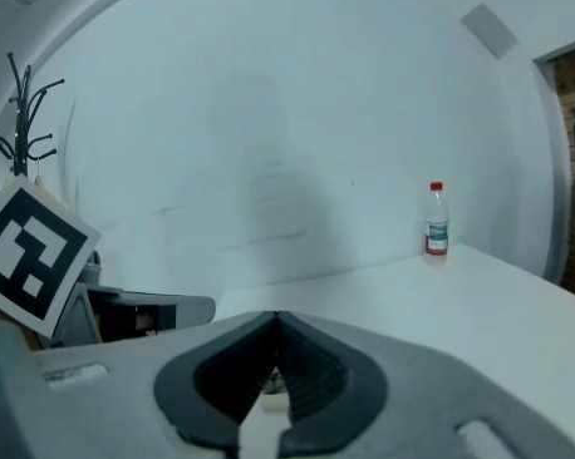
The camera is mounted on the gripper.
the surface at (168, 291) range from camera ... 59 cm
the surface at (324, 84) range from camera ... 45 cm
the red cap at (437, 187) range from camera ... 42 cm
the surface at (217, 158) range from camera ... 50 cm
